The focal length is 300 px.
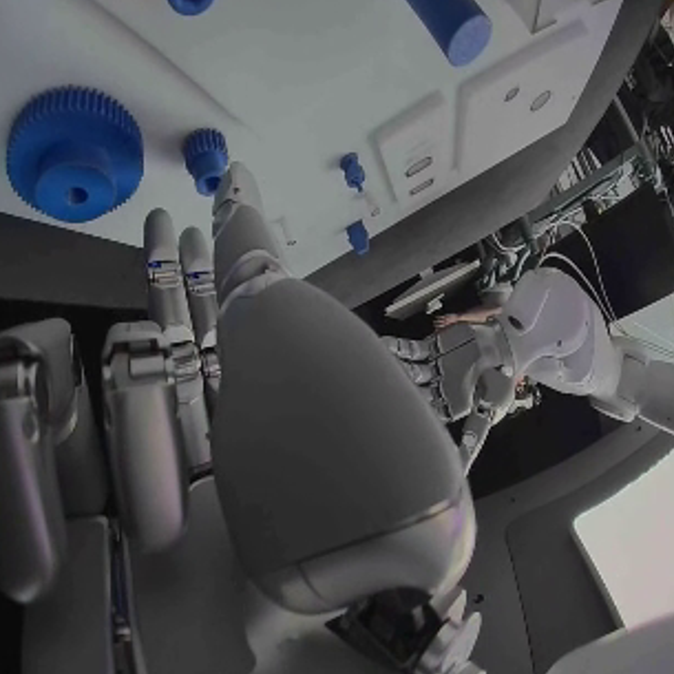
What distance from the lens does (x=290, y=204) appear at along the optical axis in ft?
0.688

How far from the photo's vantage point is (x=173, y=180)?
0.433ft

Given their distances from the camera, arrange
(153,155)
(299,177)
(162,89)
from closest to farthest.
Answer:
(162,89) < (153,155) < (299,177)

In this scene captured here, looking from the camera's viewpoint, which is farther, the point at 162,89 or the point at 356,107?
the point at 356,107

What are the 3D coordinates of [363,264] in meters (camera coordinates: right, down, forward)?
(0.041, -0.088, 0.449)

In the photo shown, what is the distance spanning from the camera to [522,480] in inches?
103.54

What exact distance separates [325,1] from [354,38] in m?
0.025

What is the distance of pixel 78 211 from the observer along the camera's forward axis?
9.0 cm

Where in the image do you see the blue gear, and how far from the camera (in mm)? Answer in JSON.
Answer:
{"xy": [78, 155], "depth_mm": 73}

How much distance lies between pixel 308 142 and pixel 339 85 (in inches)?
1.54

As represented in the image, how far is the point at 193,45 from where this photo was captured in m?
0.070

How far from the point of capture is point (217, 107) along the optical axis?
0.107 metres

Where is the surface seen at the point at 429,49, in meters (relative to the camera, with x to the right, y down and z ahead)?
(0.056, -0.117, 0.125)

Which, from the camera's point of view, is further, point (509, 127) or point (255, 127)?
point (509, 127)

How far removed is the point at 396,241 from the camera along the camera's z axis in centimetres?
41.7

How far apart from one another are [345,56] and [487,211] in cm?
45.0

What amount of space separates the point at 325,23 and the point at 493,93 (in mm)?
146

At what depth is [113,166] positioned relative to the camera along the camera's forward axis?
0.300 feet
